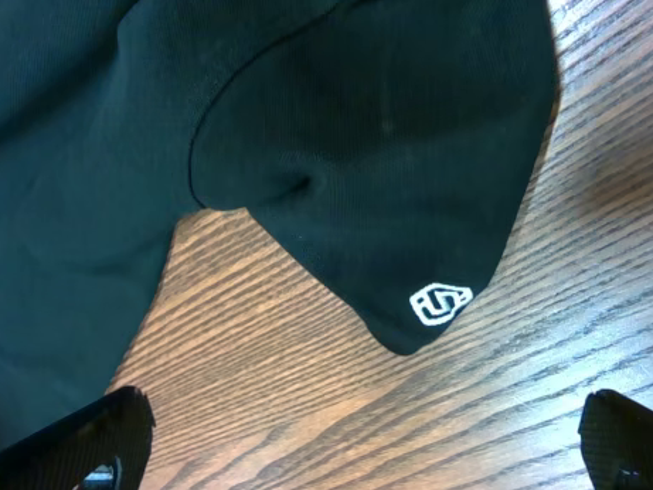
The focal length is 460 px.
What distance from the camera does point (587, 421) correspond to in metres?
0.090

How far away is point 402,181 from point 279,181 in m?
0.042

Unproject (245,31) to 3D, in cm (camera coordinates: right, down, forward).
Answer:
(-2.4, -6.5, 14.2)

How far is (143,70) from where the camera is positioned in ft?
0.522

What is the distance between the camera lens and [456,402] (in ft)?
0.551

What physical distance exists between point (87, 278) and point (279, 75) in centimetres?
15.6

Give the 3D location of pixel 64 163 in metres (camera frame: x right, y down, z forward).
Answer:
(-0.113, -0.035, 0.208)

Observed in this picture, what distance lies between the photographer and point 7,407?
328mm

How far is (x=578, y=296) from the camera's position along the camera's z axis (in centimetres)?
13.6

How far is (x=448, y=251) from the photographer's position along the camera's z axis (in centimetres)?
12.9

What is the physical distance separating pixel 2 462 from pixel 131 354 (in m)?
0.195

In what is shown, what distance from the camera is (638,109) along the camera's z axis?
0.114 metres

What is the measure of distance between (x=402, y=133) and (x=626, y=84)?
0.060 m

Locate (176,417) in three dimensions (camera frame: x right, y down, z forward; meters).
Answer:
(-0.079, 0.091, 0.249)

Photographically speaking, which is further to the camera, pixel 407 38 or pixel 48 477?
pixel 407 38

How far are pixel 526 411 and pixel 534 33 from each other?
122 millimetres

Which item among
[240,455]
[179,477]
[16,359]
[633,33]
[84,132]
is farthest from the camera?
[16,359]

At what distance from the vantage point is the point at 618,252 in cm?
12.7

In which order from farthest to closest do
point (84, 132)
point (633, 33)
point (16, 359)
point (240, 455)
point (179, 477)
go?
point (16, 359) → point (179, 477) → point (240, 455) → point (84, 132) → point (633, 33)

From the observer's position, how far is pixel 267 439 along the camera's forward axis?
22.3 centimetres

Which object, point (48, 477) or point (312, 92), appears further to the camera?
point (312, 92)

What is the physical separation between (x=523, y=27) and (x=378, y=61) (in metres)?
0.040
